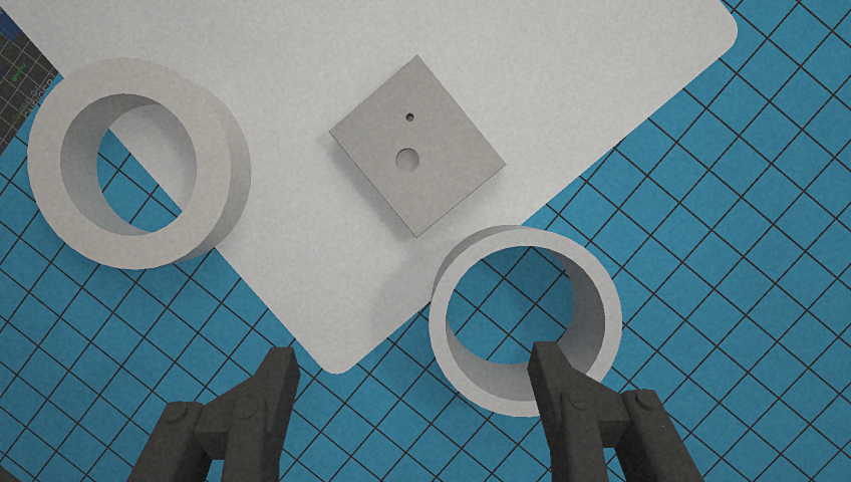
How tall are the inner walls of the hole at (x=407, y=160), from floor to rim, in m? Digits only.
0.005
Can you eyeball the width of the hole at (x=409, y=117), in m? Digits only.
0.004
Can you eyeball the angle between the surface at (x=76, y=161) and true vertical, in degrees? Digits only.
0
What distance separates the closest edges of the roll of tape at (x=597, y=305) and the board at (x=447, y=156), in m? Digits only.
0.018
